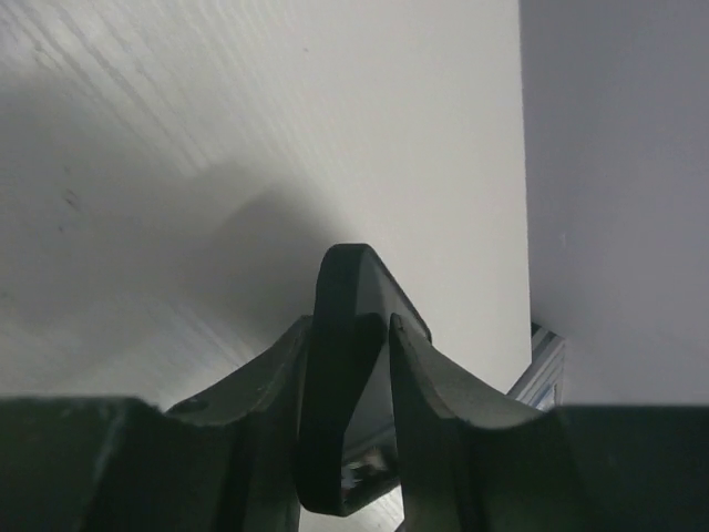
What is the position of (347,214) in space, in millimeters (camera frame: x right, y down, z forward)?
(-3, -23, 176)

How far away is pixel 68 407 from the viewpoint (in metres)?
0.036

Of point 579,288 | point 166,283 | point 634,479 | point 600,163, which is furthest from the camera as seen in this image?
point 579,288

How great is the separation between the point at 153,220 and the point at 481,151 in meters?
0.162

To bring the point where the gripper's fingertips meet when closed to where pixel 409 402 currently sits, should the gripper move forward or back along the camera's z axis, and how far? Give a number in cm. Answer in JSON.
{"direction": "back", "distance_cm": 4.7}

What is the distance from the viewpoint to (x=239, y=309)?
160 millimetres

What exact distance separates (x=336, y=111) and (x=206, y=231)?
61 mm

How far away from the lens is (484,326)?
1.036 ft

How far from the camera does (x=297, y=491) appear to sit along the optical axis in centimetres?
10.8

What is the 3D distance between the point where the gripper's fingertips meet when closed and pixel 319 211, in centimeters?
4.6

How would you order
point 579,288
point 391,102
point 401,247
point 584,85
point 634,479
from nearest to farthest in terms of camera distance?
point 634,479, point 391,102, point 401,247, point 584,85, point 579,288

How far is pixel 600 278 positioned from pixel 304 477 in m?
0.348

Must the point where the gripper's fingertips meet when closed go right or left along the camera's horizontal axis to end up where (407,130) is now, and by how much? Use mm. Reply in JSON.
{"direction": "right", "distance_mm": 23}

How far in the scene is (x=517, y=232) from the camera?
11.27 inches

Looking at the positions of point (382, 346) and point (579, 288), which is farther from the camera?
point (579, 288)

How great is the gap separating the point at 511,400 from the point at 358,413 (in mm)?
48

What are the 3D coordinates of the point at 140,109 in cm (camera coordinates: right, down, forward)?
(-5.6, -4.2, 11.1)

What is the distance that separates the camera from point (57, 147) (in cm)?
10.3

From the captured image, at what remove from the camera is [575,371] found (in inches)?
20.24

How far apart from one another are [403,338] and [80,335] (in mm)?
94

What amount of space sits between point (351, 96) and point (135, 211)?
0.082 metres

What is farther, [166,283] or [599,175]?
[599,175]

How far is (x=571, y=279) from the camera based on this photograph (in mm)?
396

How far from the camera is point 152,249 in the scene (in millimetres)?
129

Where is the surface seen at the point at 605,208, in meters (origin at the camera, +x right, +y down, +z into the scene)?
(0.182, -0.046, 0.312)

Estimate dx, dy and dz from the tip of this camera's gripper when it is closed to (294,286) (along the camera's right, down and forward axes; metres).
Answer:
(-0.023, -0.012, 0.024)

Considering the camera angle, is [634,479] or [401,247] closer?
[634,479]
